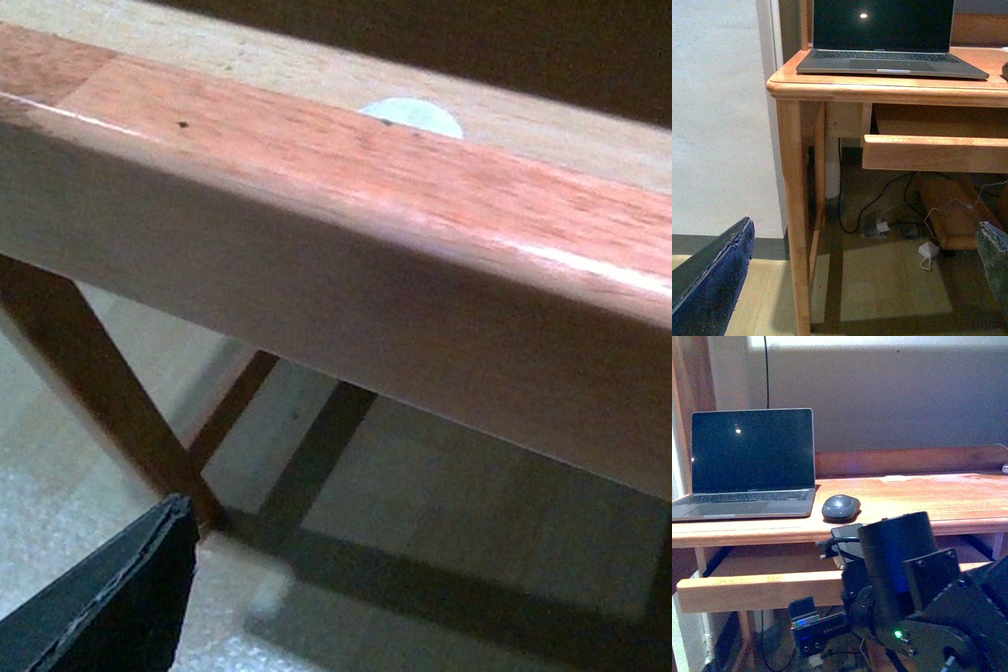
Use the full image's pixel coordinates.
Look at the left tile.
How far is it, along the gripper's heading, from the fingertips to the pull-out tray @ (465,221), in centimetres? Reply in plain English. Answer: The fingertips would draw level with the pull-out tray @ (465,221) after a forward move of 1.5 centimetres.
